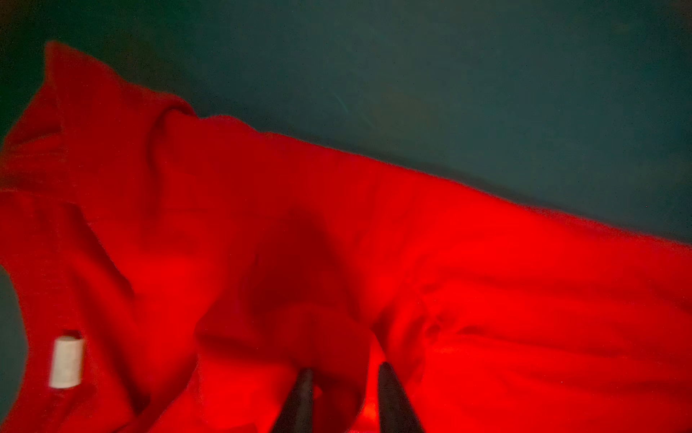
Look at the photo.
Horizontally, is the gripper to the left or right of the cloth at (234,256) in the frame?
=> right
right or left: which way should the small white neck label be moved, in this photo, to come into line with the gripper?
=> right
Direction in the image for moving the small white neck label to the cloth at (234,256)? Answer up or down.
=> up
